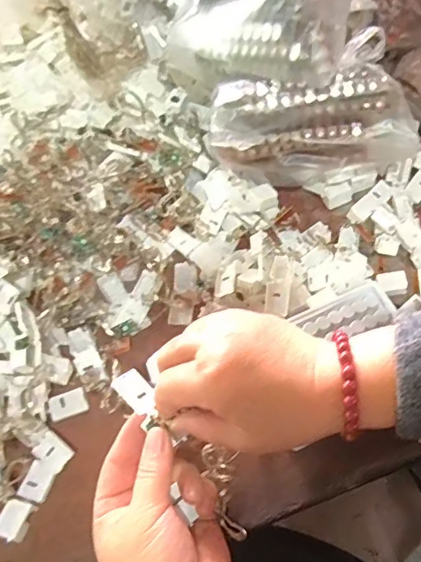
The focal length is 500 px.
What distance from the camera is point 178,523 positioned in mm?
281

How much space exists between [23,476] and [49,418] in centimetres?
4.5

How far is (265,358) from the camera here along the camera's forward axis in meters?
0.261

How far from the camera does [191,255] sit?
1.491 ft

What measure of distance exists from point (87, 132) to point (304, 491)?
36.7cm

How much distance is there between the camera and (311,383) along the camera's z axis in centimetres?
25.9

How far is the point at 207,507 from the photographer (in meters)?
0.304

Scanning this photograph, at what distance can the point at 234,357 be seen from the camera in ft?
0.841

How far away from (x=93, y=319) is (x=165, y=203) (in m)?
0.125

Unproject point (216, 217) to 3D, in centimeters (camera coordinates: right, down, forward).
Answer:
(0.9, -5.2, 46.7)

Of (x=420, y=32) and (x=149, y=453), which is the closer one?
(x=149, y=453)

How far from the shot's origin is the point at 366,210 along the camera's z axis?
0.464m

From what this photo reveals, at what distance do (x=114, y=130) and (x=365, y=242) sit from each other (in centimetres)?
26.7

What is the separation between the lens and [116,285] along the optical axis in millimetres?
460

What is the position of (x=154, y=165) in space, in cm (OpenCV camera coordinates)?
(-4.6, -10.1, 50.2)

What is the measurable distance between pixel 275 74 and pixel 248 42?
2.9 centimetres

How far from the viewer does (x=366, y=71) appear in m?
0.420

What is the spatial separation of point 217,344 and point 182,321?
0.170 m

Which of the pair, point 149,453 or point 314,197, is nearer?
point 149,453

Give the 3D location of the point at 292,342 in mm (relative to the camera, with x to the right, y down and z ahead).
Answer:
(47, 36, 282)
